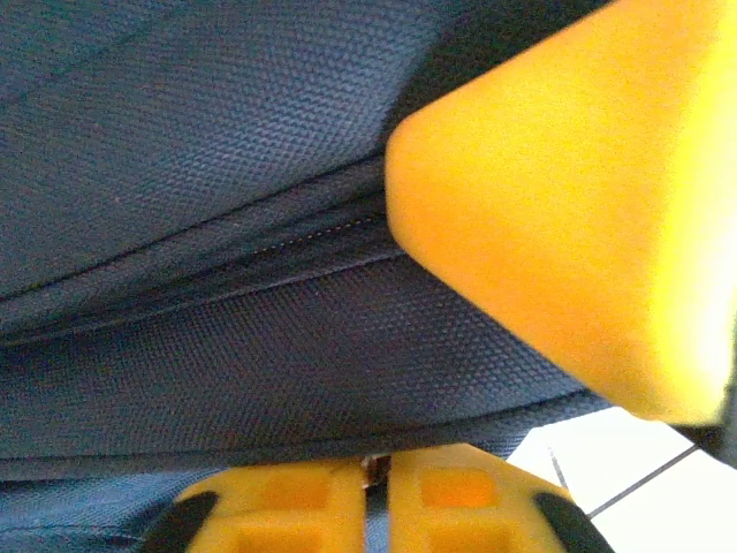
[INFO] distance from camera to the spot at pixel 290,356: 7 centimeters
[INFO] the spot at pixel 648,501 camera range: 23 centimeters
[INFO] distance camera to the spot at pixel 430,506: 6 centimeters
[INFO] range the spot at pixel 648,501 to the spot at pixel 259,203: 26 centimeters
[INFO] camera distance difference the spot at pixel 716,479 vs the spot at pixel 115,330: 16 centimeters
